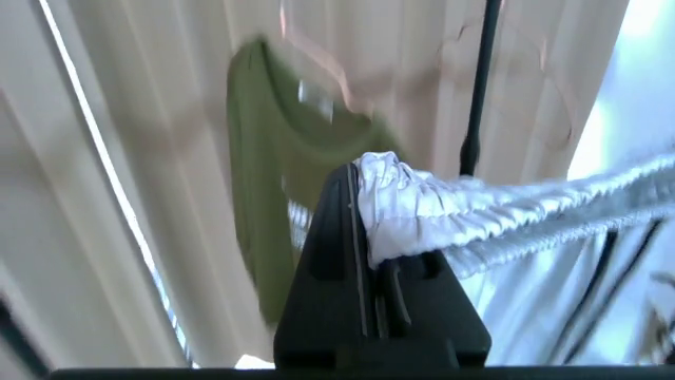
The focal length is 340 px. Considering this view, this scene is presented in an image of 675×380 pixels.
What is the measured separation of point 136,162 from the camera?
0.587 meters

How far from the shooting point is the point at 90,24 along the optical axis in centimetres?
47.6

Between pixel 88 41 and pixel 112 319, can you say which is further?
pixel 112 319

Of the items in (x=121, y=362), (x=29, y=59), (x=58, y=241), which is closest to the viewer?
(x=29, y=59)

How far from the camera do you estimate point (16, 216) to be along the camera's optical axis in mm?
559

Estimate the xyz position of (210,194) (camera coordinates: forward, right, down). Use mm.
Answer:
(677, -253, 4)

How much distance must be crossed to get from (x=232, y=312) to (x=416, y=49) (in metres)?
0.757

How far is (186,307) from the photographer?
2.557ft

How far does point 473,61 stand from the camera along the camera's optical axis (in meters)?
0.754

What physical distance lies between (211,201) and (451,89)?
579 millimetres

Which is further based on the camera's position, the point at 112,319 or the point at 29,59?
the point at 112,319

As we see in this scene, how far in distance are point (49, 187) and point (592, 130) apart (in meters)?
1.360

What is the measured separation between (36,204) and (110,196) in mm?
115

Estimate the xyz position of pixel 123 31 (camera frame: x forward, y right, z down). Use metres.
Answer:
(0.502, -0.322, -0.245)

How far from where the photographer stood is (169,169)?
62.3 cm

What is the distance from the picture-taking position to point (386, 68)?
2.244 ft

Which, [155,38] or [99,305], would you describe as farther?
[99,305]

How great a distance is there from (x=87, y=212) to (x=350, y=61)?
0.560 m

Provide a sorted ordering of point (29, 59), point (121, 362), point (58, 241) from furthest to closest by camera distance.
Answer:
1. point (121, 362)
2. point (58, 241)
3. point (29, 59)

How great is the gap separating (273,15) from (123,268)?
0.564 meters

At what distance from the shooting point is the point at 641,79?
0.897 meters

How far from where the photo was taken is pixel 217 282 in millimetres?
800

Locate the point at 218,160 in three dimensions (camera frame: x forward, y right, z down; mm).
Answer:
(649, -226, -61)
